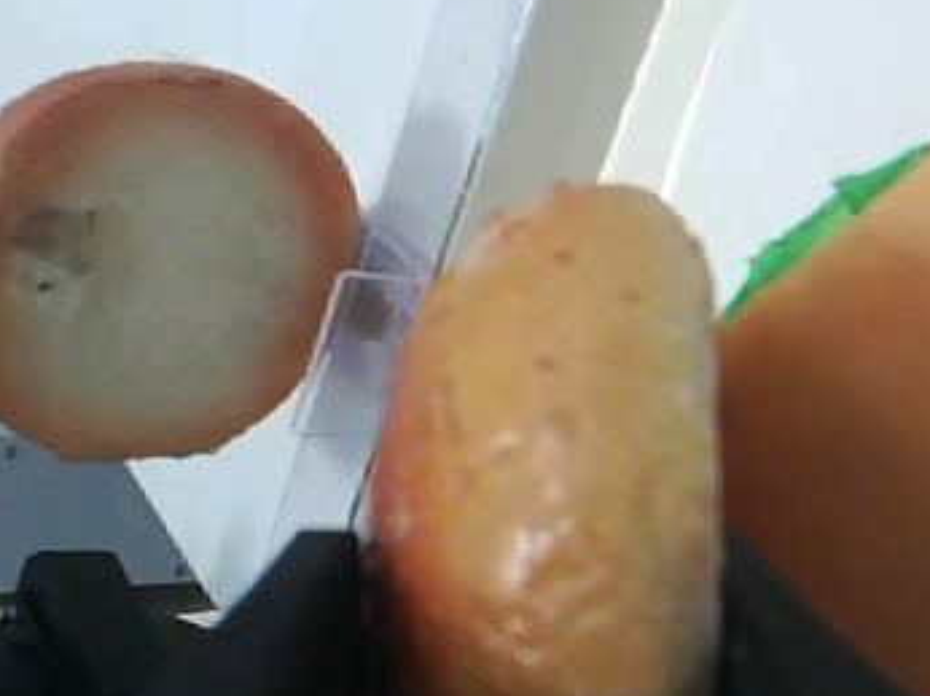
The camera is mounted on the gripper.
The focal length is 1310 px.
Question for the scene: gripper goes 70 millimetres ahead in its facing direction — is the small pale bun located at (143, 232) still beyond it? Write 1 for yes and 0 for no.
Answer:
1
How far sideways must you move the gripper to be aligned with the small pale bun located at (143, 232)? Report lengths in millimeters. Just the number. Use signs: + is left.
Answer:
81
